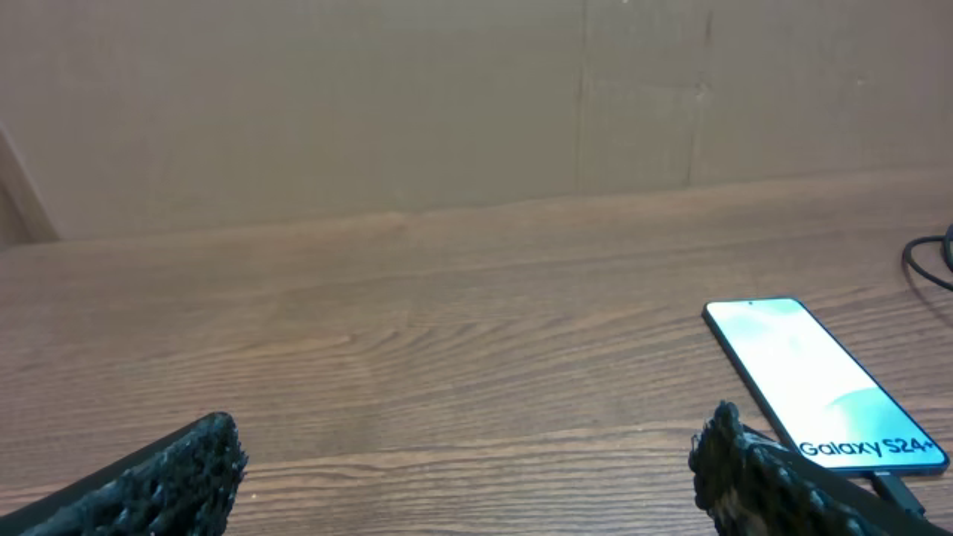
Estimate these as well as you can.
Prompt: Fingertips to the phone, what's the distance, in cm?
Response: About 29.2 cm.

